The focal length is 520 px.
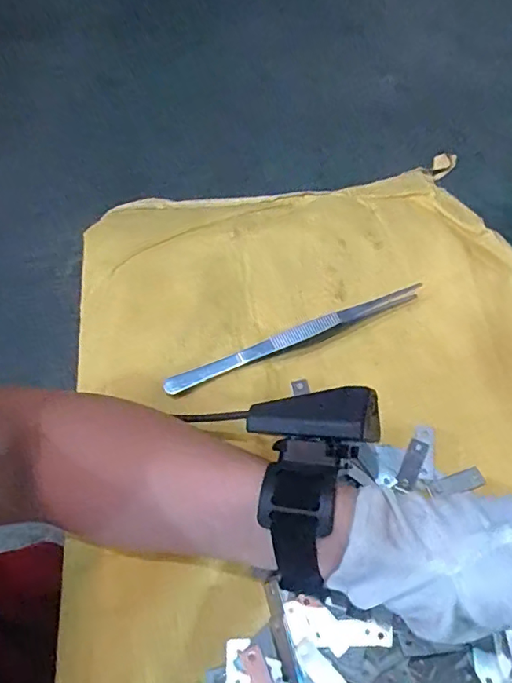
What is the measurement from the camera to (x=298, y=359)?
365 millimetres

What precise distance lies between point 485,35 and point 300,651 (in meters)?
2.00

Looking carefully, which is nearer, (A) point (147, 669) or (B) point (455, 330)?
(A) point (147, 669)

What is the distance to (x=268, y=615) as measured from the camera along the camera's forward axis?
0.966 feet

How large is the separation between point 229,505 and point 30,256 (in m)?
1.10

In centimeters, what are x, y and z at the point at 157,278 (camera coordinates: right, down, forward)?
(-7.6, -4.9, 40.0)

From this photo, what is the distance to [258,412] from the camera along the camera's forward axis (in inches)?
11.76

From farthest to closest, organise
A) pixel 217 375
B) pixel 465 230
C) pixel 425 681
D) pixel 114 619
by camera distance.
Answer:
pixel 465 230 > pixel 217 375 > pixel 114 619 > pixel 425 681

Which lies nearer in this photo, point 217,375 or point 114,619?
point 114,619

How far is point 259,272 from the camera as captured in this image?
0.40 m

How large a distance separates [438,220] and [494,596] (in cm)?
27.9

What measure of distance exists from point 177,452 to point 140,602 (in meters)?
0.09

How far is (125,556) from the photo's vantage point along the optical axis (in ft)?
1.03

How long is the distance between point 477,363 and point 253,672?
0.786ft

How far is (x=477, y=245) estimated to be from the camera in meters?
0.39

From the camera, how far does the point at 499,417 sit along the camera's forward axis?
13.61 inches

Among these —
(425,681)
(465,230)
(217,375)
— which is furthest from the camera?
(465,230)

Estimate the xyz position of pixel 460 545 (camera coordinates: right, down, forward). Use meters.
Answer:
(0.085, 0.085, 0.218)

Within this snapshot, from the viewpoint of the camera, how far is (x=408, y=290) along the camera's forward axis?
0.37 m

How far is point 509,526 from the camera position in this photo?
0.22m

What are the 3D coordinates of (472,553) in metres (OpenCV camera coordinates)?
(0.089, 0.087, 0.214)

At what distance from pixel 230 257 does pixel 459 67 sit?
5.388ft

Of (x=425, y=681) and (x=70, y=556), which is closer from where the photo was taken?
(x=425, y=681)
